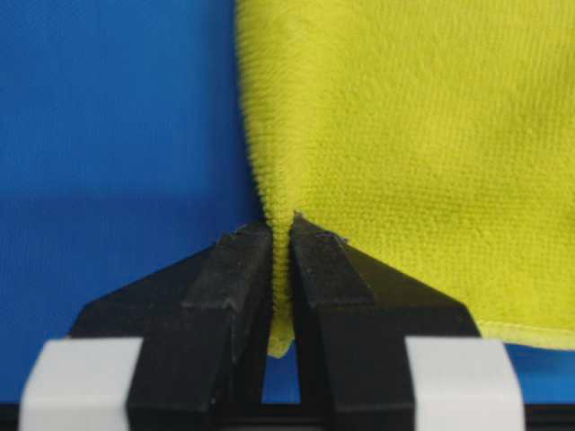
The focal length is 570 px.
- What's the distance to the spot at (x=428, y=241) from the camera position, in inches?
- 5.2 inches.
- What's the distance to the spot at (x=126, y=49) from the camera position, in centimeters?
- 12.6 centimeters.
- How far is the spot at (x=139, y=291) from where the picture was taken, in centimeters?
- 8.3 centimeters.
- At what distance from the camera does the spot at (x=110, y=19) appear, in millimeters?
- 126 millimeters.
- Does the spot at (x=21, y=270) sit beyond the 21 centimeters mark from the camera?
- No.
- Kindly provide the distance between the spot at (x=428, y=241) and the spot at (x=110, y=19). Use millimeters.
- 87 millimeters.
